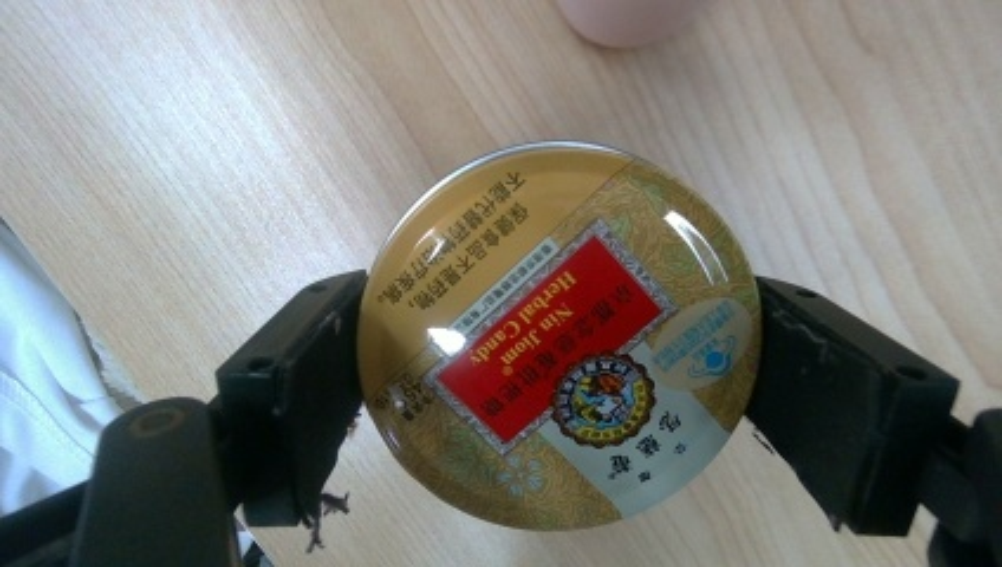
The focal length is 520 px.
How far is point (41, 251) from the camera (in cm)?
15.6
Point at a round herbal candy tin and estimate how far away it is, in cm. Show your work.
Pixel: (561, 336)
Edges: (360, 335), (759, 335)
Apparent size = 759 − 360 = 399 px
Real size ≈ 6.6 cm
Distance from the camera = focal length × real size / apparent size = 520 × 6.6 / 399 = 8.6 cm
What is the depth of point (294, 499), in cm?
7.0
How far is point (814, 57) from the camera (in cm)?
16.3
